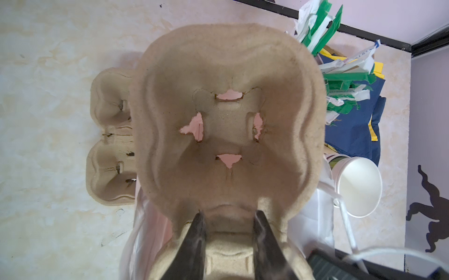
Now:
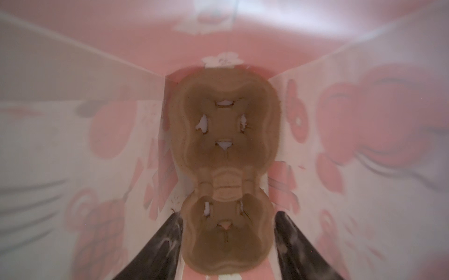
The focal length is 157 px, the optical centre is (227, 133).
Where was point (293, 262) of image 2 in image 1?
on the gripper
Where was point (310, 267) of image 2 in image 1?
on the gripper
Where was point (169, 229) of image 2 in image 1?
on the gripper
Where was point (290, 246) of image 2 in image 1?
on the gripper
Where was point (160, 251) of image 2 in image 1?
on the gripper
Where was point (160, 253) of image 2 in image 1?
on the gripper
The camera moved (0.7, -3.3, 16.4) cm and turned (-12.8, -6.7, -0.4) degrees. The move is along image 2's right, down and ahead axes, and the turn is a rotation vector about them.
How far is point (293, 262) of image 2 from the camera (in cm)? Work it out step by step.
Match in image 1: it moves with the camera, so can't triangulate
Estimated depth ≈ 7.1 cm
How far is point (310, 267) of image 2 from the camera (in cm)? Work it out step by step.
Match in image 1: it moves with the camera, so can't triangulate
Estimated depth ≈ 5.8 cm
